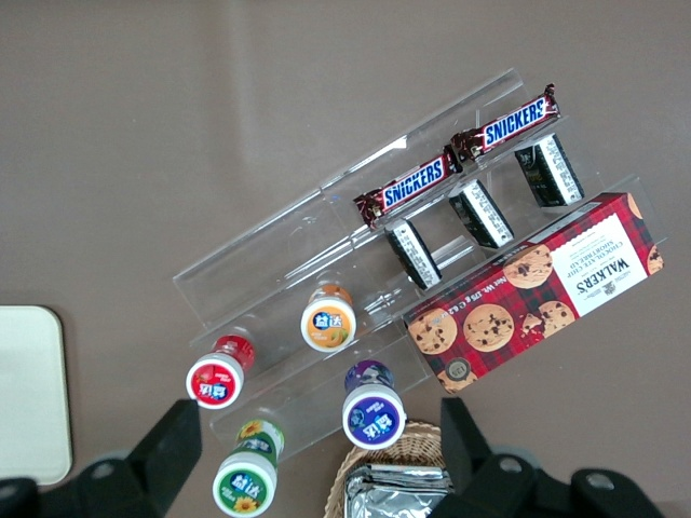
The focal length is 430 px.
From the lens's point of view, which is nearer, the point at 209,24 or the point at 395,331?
the point at 395,331

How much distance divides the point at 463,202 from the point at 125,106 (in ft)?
1.444

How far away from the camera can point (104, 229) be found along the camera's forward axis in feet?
1.858

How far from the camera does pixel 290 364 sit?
0.581 meters

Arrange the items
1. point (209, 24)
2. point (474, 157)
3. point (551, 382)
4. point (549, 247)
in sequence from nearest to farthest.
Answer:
1. point (549, 247)
2. point (474, 157)
3. point (209, 24)
4. point (551, 382)

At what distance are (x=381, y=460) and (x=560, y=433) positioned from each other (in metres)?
0.259

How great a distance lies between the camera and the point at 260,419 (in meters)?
0.513

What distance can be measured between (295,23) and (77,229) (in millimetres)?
388

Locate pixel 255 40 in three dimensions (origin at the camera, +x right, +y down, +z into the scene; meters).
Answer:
(-0.122, -0.271, 0.541)

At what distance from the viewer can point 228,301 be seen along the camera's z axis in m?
0.582

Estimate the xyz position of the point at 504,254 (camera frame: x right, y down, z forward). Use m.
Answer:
(0.158, -0.002, 0.443)

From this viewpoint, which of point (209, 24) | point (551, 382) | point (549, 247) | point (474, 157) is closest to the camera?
point (549, 247)

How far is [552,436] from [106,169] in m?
0.710

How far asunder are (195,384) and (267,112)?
0.341 metres

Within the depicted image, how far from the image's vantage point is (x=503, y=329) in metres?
0.416

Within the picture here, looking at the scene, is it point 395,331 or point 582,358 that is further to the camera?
point 582,358

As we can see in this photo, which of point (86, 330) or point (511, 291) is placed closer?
point (511, 291)

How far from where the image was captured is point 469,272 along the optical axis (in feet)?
1.547

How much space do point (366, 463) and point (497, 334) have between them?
0.291m

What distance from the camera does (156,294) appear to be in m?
0.579

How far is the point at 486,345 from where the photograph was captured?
0.421 meters

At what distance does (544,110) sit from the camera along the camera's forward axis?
0.439m

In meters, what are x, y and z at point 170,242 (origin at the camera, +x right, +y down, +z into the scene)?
(-0.241, -0.018, 0.569)
